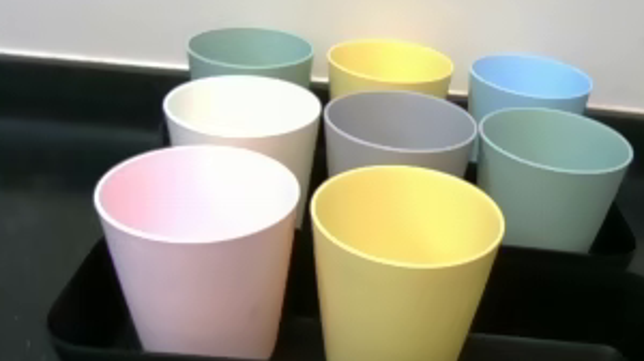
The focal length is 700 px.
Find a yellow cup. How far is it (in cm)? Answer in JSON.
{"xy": [404, 220], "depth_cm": 30.3}
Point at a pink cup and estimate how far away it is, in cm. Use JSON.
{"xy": [194, 200], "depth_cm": 29.7}
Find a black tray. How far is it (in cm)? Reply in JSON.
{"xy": [584, 357], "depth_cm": 34.5}
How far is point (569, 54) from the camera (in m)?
0.467
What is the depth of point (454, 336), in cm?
27.2
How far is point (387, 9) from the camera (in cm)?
45.2
